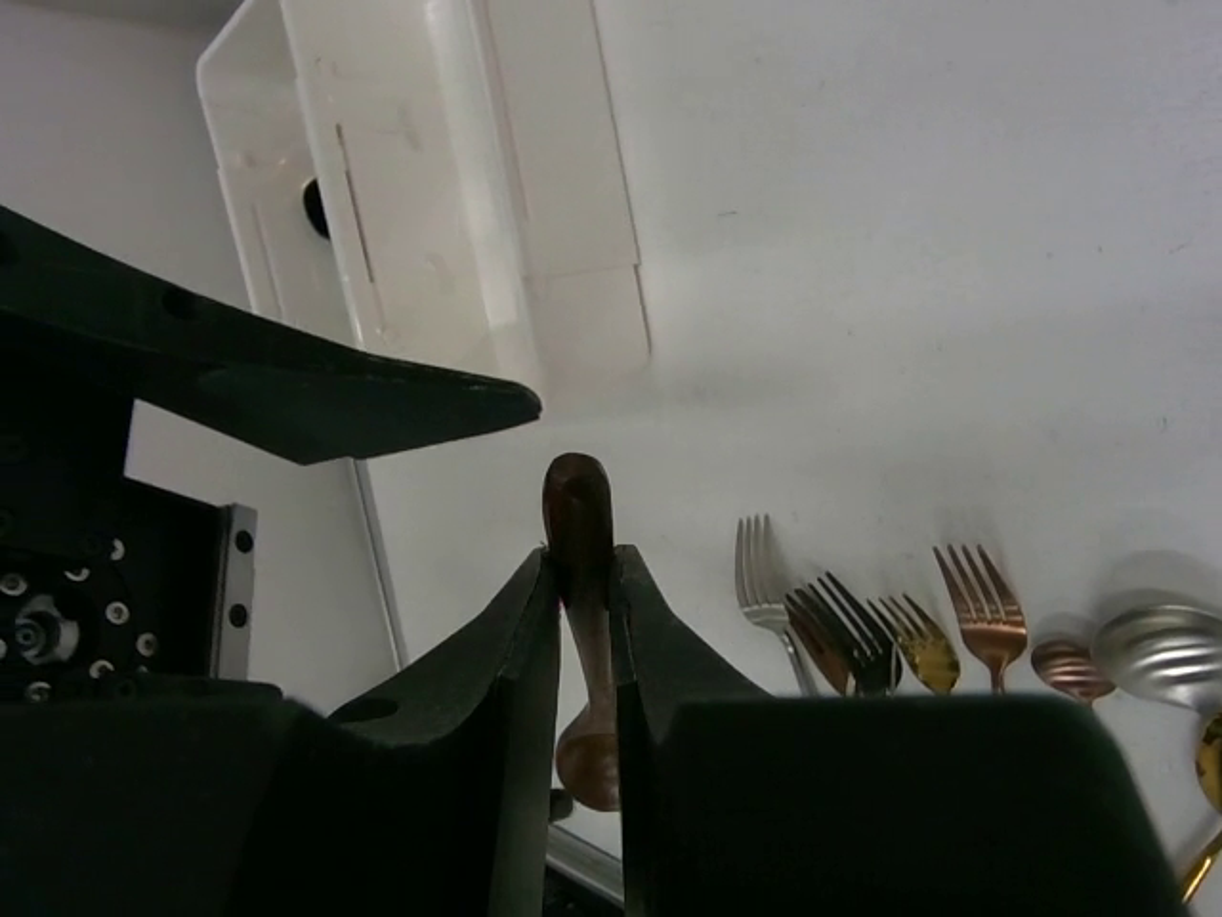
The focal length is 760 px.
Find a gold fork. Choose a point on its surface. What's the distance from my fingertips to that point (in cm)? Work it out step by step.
Where the fingertips would meet: pixel (588, 562), depth ≈ 14.9 cm
Gold fork: pixel (990, 619), depth ≈ 31.1 cm
Ahead = object depth - fingertip depth = 31.1 - 14.9 = 16.2 cm
Right of the fingertips ≈ 16.1 cm
Down from the fingertips ≈ 4.5 cm
Total distance = √(ahead² + right² + down²) = √(16.2² + 16.1² + 4.5²) = 23.3 cm
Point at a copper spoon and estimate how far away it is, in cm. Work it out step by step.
Pixel: (1066, 667)
Edge pixels: (1047, 640), (1093, 704)
Span in the image = √((1093 - 1047)² + (704 - 640)²) = 79 px
Actual span ≈ 2.9 cm
Depth = focal length · actual span / span in the image = 760 · 2.9 / 79 = 27.9 cm
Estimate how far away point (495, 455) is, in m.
0.520
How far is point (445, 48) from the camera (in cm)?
45.1
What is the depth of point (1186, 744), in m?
0.275
